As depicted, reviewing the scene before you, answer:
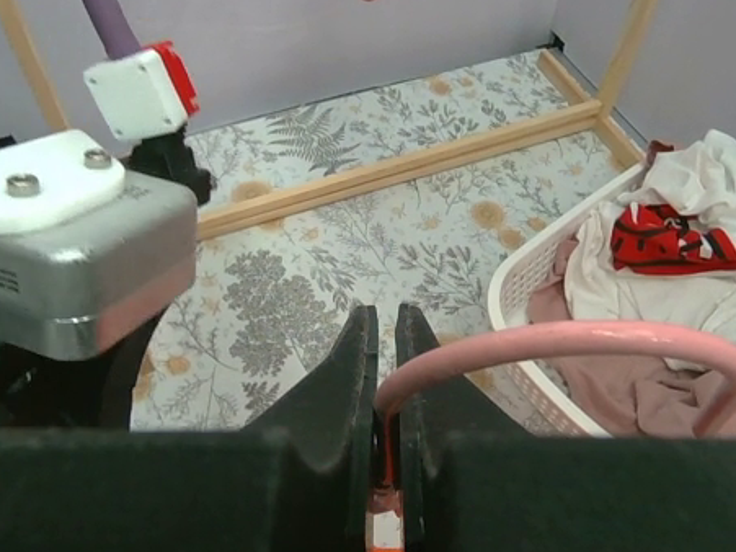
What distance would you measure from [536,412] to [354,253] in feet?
0.795

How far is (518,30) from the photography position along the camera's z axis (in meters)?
0.915

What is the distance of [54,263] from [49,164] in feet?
0.088

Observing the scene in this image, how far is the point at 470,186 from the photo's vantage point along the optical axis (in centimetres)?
74.1

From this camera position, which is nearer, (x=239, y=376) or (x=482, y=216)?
(x=239, y=376)

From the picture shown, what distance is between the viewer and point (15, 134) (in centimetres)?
74.6

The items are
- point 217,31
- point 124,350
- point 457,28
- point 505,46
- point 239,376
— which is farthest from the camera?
point 505,46

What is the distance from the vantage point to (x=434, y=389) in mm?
93

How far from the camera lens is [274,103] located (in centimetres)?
83.6

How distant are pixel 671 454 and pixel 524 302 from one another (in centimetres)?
61.6

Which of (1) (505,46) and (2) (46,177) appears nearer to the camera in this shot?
(2) (46,177)

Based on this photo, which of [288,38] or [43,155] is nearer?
[43,155]

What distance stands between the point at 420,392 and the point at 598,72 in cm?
89.8

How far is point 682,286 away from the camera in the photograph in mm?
596

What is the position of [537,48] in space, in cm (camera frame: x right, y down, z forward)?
(26.1, -35.1, 95.6)

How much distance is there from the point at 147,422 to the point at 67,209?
1.592 ft

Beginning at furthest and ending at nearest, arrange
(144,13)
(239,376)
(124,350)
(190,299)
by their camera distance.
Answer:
1. (144,13)
2. (190,299)
3. (239,376)
4. (124,350)

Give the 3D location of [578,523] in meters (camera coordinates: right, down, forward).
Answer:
(0.010, 0.012, 0.032)

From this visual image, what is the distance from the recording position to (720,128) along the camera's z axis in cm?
71.2

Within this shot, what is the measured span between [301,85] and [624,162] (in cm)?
42.9

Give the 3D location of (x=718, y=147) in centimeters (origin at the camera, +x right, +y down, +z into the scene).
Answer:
(34.7, -12.6, 60.8)

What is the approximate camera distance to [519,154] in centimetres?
77.6

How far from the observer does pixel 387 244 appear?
690mm
